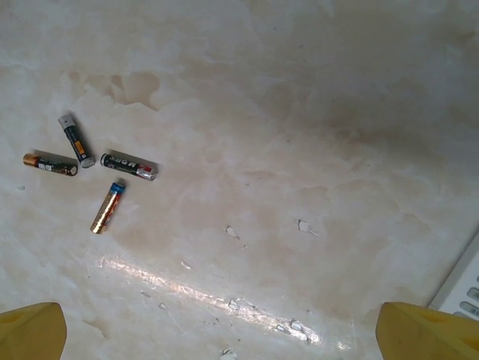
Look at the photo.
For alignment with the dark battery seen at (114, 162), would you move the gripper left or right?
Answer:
left
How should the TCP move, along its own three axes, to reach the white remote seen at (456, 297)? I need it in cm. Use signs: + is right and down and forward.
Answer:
(14.5, 6.7, 7.9)
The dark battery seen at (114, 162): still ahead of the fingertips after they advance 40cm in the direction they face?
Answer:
No.
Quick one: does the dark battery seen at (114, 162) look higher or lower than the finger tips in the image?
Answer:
Higher.
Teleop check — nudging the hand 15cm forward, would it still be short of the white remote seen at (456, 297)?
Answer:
No.
